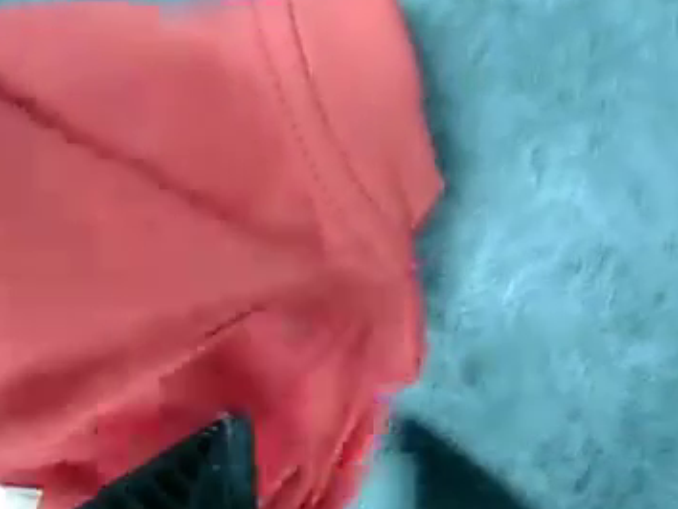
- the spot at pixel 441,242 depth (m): 0.20
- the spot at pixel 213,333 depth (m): 0.17
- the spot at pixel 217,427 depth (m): 0.13
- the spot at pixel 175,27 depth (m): 0.17
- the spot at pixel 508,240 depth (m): 0.21
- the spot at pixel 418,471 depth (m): 0.11
